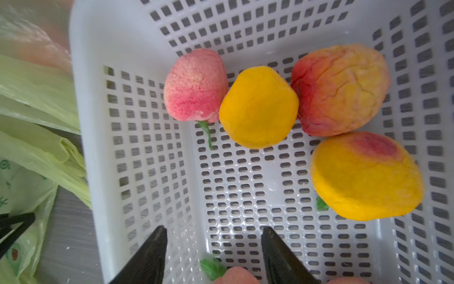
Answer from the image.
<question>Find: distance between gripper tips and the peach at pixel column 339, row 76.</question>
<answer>The fingertips are 0.121 metres from the peach at pixel column 339, row 76.</answer>
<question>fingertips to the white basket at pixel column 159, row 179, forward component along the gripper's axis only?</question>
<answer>The white basket: 0.063 metres.</answer>
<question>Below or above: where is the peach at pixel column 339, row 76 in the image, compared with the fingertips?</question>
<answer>In the image, the peach at pixel column 339, row 76 is above the fingertips.</answer>
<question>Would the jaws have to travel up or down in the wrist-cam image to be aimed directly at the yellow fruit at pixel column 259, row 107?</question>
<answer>Up, in its own frame.</answer>
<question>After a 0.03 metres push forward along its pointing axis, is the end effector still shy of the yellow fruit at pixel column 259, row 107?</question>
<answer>Yes.</answer>
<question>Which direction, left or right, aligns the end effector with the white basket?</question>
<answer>Pretty sure it's left.</answer>
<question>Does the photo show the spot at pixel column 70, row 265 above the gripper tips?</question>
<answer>No.</answer>
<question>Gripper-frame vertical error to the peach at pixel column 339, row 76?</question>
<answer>The TCP, moving up or down in the gripper's frame to center on the peach at pixel column 339, row 76, needs to go 0.078 metres up.</answer>
